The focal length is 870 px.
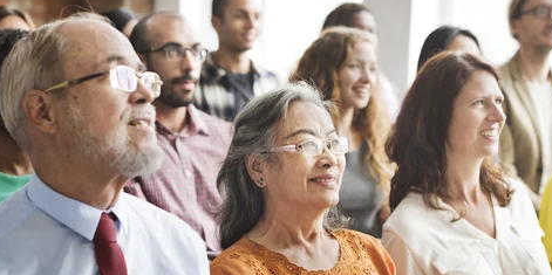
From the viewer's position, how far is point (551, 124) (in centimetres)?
347

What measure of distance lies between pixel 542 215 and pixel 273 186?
104cm

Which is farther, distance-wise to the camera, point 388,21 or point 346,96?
point 388,21

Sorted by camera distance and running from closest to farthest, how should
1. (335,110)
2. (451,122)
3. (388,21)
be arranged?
(451,122), (335,110), (388,21)

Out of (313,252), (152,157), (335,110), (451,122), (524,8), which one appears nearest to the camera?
(152,157)

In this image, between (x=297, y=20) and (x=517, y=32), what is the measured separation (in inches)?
91.9

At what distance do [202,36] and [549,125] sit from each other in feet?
11.4

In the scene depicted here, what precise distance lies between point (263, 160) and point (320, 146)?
0.45ft

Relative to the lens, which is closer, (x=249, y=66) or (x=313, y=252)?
(x=313, y=252)

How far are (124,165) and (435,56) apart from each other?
3.86 ft

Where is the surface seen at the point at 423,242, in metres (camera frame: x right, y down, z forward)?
(0.38, 0.27, 2.21)

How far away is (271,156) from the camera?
2016mm

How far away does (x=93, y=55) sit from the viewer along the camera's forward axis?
1.57m

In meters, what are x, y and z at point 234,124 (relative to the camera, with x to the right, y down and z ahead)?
(-0.10, -0.03, 2.10)

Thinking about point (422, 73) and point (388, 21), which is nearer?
point (422, 73)

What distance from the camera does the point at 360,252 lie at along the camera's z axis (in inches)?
79.8

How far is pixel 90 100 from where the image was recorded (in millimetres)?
1560

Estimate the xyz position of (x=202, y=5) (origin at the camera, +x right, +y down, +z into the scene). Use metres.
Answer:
(-0.55, -0.99, 6.49)

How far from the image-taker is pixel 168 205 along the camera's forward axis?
9.01ft

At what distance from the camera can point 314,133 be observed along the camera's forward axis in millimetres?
2026

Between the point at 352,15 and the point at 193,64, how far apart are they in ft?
3.52

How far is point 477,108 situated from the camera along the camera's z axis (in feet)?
7.77

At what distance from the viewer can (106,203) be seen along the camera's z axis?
5.23 feet
